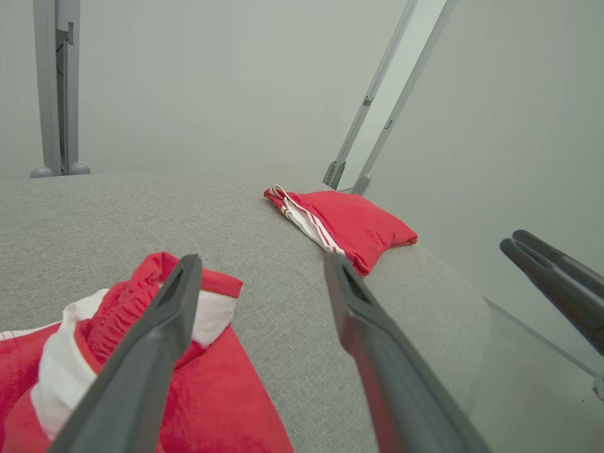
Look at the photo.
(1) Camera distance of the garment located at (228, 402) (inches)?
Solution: 6.8 in
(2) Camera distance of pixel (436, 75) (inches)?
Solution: 42.8 in
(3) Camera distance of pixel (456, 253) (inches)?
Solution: 45.0 in
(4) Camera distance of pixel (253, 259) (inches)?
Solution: 13.2 in
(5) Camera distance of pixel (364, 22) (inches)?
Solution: 40.1 in
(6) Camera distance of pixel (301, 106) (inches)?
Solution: 40.5 in
